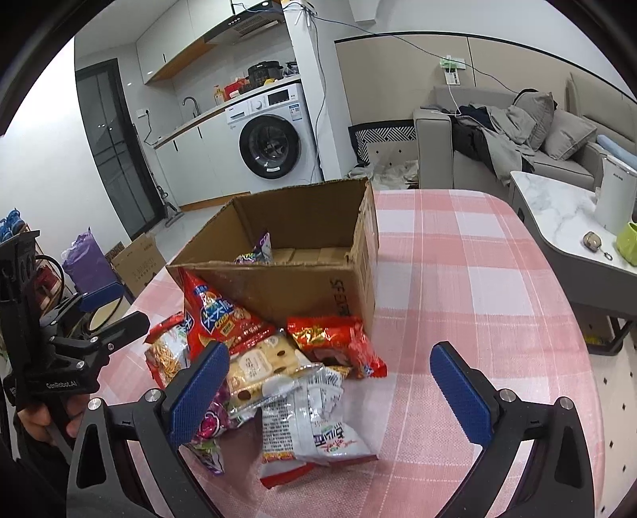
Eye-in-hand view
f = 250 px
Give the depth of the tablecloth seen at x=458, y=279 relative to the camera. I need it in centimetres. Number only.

27.5

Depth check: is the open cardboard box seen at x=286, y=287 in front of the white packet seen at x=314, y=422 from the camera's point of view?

Nope.

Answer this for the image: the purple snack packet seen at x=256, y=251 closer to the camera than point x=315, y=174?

Yep.

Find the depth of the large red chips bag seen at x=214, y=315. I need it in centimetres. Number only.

19.5

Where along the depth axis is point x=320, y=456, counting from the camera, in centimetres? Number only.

12.9

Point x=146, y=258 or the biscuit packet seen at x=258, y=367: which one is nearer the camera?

biscuit packet seen at x=258, y=367

